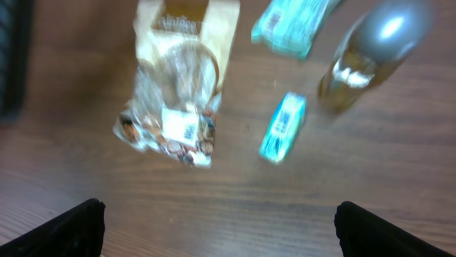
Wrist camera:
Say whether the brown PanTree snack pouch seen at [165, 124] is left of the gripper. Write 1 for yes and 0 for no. 1
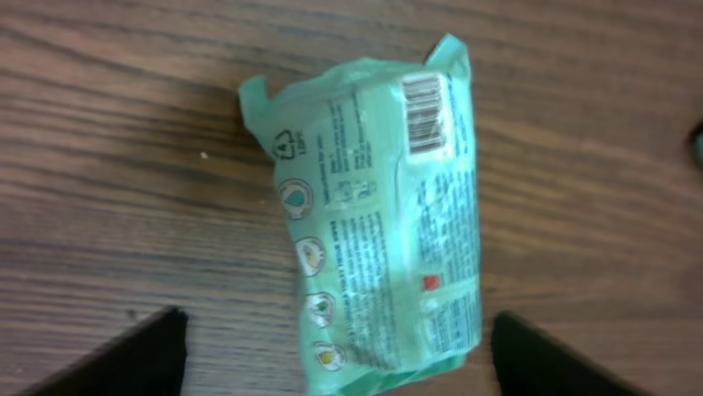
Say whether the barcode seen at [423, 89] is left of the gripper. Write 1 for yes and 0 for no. 0
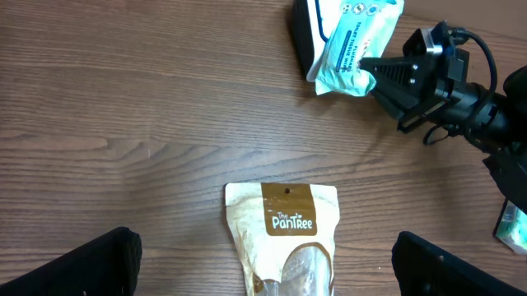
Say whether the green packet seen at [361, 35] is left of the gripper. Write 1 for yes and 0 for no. 0
